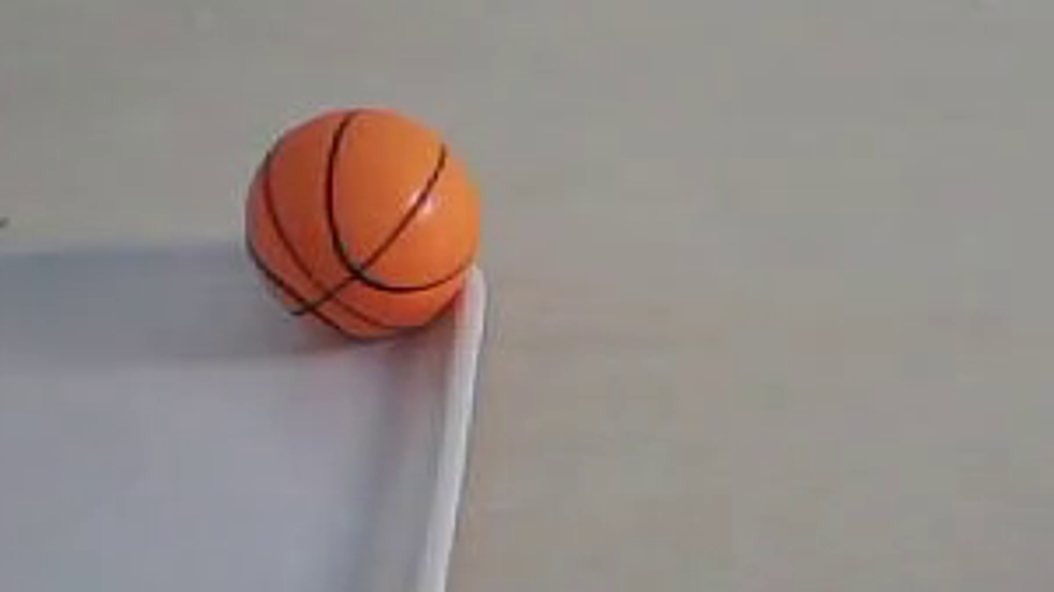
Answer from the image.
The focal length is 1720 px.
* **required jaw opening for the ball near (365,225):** 5.7 centimetres
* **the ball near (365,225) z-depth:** 42.5 centimetres
